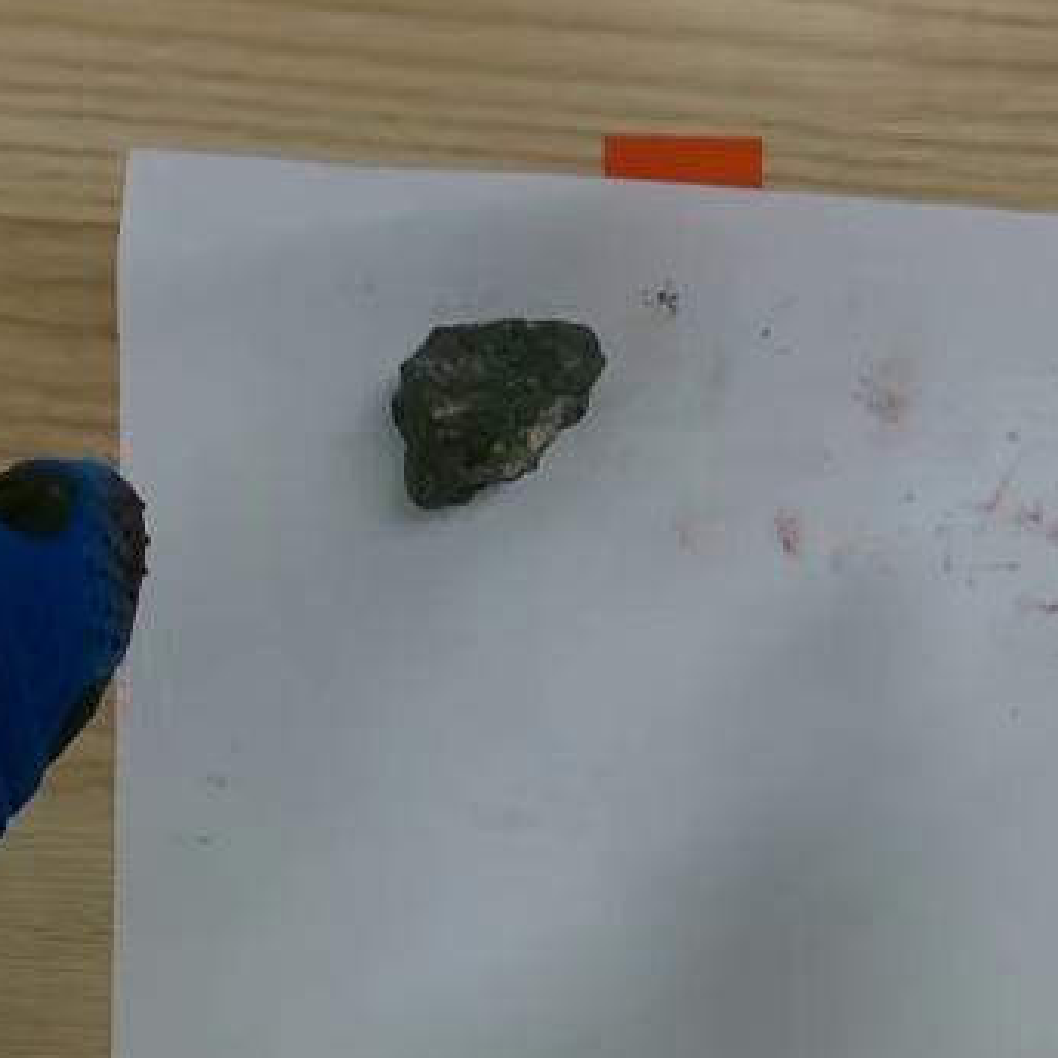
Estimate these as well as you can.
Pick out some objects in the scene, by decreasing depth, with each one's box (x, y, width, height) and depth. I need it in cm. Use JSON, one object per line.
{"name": "orange tape", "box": [605, 133, 157, 55], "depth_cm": 15.8}
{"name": "dark gray rock", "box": [392, 318, 213, 191], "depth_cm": 14.5}

